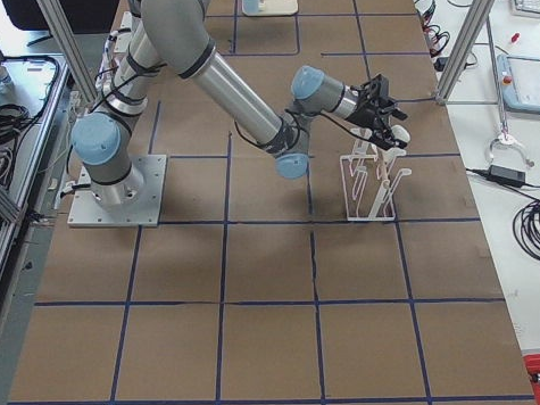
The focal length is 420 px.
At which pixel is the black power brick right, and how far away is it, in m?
(508, 175), 1.325 m
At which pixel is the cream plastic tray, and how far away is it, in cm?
(274, 2), 169.6 cm
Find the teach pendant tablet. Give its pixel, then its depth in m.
(528, 85), 1.522 m
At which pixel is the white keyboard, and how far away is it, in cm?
(531, 0), 176.2 cm
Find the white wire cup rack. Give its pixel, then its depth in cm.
(366, 198), 120.6 cm
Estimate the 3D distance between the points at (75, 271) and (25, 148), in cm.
142.3
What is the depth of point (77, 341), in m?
1.01
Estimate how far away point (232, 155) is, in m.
1.30
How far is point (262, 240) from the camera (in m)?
1.15
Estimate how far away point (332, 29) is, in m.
1.62
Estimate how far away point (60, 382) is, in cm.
97.0
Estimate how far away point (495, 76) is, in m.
1.51
